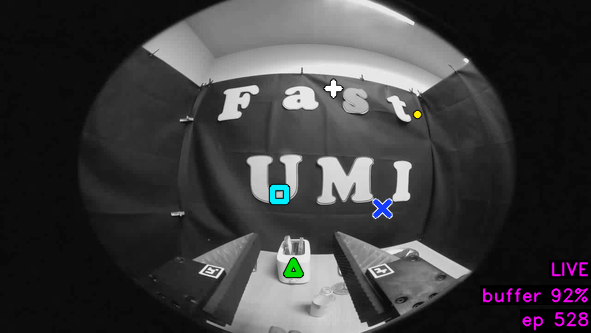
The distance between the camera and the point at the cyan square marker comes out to 82.3 cm.
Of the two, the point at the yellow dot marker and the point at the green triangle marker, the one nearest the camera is the point at the green triangle marker.
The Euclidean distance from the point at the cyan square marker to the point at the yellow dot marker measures 133.3 cm.
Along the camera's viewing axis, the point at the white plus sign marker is 91.7 cm out.
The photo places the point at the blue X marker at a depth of 82.5 cm.
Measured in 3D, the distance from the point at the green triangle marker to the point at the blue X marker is 68.2 cm.
